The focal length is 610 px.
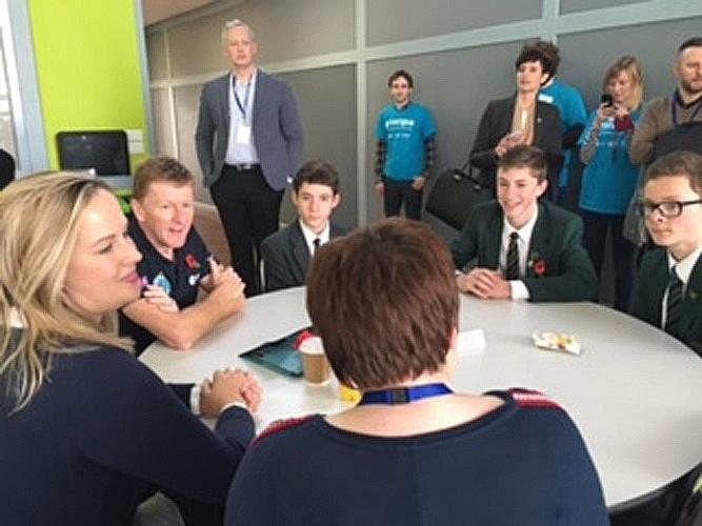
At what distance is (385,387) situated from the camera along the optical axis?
0.73 meters

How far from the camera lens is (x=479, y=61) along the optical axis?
424 cm

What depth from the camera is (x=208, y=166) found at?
356 centimetres

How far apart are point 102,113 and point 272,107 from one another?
2.95 ft

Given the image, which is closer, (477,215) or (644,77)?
(477,215)

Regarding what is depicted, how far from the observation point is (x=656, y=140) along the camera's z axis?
2865mm

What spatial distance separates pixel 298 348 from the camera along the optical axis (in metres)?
1.50

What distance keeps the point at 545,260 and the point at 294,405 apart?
4.12 ft

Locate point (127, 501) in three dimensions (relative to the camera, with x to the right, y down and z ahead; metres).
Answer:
(-0.39, 0.42, 1.06)

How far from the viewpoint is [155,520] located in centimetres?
117

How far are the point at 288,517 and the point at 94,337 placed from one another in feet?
1.66

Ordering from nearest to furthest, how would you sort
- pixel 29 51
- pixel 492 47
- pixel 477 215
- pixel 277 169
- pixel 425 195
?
pixel 477 215, pixel 29 51, pixel 277 169, pixel 492 47, pixel 425 195

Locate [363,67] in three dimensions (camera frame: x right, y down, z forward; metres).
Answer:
(0.11, -1.71, 5.32)

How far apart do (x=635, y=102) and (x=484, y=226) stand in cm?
144

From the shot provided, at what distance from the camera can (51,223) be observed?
1.01 meters

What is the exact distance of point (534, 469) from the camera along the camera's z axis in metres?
0.65

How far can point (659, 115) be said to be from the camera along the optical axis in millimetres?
2857

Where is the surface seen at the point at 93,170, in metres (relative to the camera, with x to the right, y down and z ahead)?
(-1.35, -0.48, 3.17)

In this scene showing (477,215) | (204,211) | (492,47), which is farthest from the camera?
(204,211)

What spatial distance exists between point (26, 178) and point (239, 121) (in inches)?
96.4

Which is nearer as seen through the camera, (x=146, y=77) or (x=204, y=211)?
(x=146, y=77)

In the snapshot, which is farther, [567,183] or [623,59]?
[567,183]

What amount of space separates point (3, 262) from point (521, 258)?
173 cm
